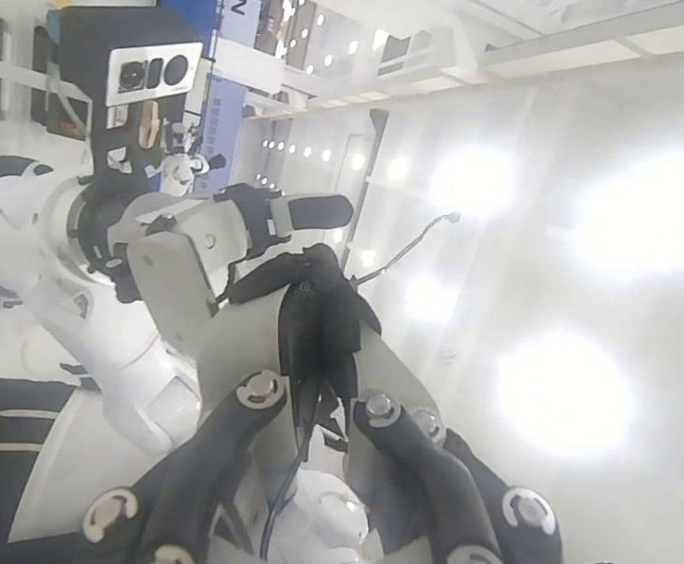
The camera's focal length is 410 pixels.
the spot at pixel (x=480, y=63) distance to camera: 5443 mm
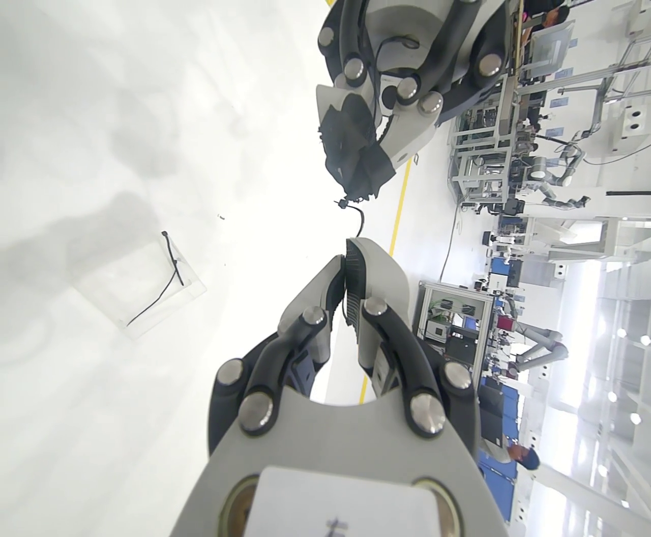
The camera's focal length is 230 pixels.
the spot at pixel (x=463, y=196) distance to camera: 4167 mm
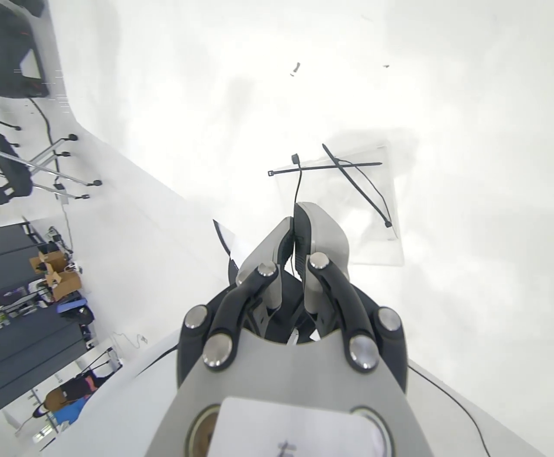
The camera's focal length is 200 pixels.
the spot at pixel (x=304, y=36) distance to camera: 166 mm
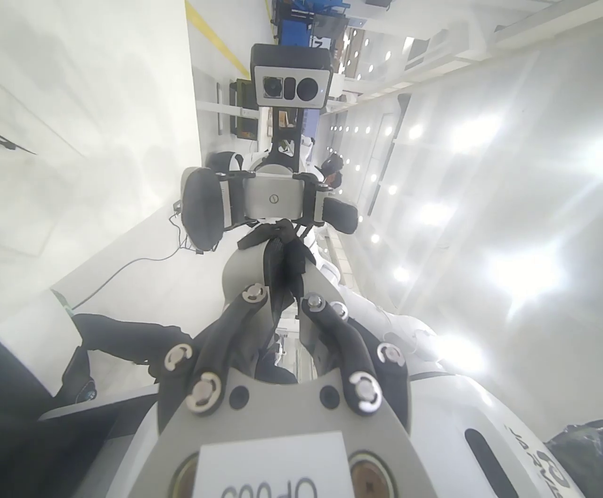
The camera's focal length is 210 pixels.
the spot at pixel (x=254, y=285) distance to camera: 98 mm
